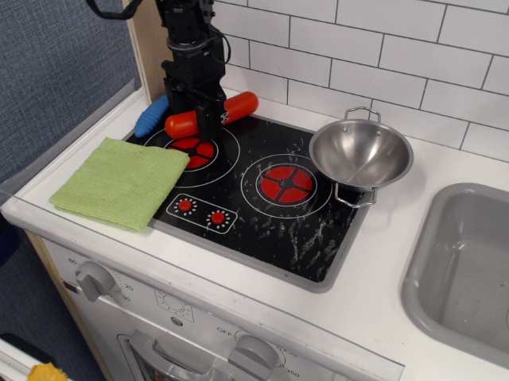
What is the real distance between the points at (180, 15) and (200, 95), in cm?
9.1
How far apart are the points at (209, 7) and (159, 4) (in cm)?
4.9
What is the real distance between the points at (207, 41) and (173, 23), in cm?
4.0
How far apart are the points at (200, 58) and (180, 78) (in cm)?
3.5
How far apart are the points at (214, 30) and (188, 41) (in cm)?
3.7
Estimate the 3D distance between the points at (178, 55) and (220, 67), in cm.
4.9
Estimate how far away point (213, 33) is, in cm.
48.5
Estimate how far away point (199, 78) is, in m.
0.496
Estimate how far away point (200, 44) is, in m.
0.466
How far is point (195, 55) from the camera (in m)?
0.477
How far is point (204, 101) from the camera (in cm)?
50.8
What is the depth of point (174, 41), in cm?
46.9
